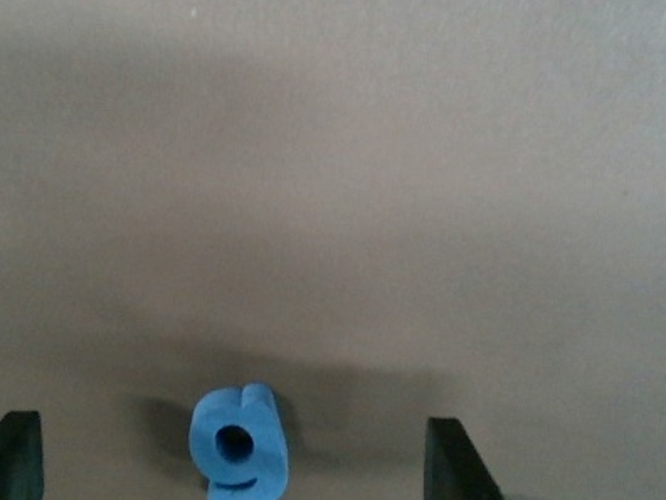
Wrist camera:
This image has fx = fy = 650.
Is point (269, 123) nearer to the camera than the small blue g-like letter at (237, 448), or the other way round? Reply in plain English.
Point (269, 123) is nearer.
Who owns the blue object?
The photo can't show who owns it.
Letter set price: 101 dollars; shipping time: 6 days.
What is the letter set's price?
The letter set's price is 101 dollars.
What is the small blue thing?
A letter shaped like a lowercase g
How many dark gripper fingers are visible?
Two
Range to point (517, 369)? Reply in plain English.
The camera is 6.9in from point (517, 369).
